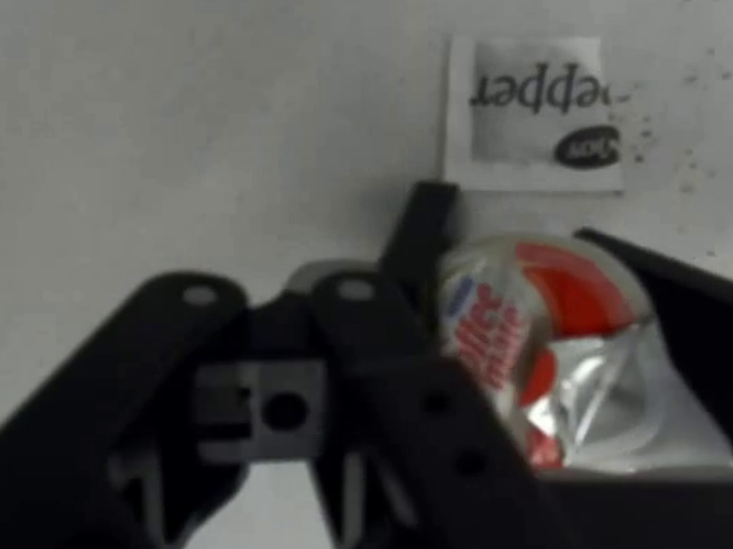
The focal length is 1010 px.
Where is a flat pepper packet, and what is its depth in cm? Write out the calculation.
Pixel: (531, 116)
Opposite edges: (443, 114), (614, 116)
Span in the image = √((614 - 443)² + (116 - 114)²) = 171 px
Physical span ≈ 2.8 cm
Distance from the camera = focal length · physical span / span in the image = 1010 · 2.8 / 171 = 16.5 cm
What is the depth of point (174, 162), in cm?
17.3
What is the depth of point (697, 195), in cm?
16.7
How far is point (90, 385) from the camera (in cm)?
10.7
